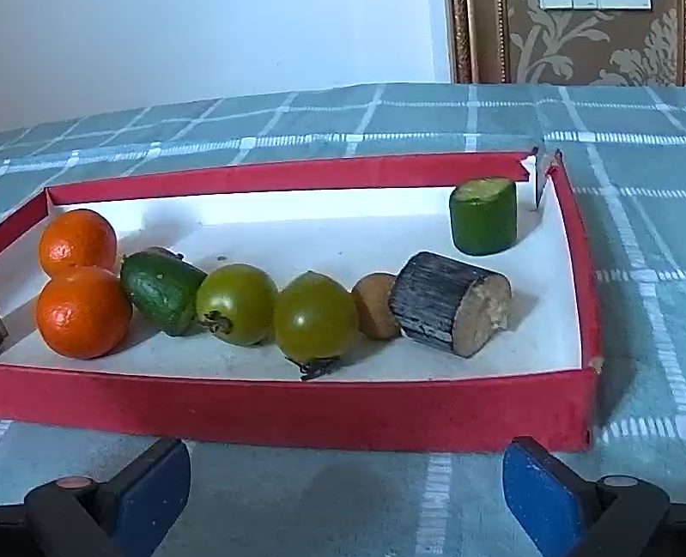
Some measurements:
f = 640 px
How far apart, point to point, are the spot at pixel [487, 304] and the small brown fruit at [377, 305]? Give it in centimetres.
4.3cm
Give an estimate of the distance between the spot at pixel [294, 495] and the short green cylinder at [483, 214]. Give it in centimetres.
16.2cm
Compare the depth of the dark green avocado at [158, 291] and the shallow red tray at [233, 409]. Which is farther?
the dark green avocado
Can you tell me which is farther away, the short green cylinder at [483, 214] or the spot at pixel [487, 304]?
the short green cylinder at [483, 214]
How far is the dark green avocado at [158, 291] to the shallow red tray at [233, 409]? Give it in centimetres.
8.4cm
